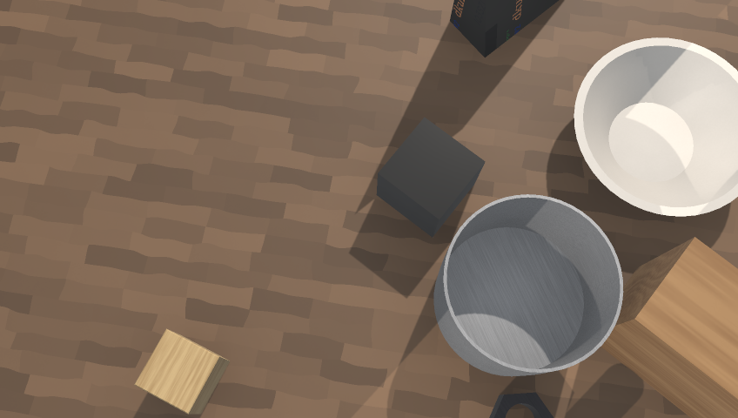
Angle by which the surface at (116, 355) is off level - 0 deg
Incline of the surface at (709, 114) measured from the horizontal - 49 deg
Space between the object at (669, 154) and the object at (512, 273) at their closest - 3 centimeters
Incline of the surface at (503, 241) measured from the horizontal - 0 deg
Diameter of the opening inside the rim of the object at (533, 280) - 7 centimeters
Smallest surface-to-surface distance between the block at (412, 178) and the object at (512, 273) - 1 centimeter
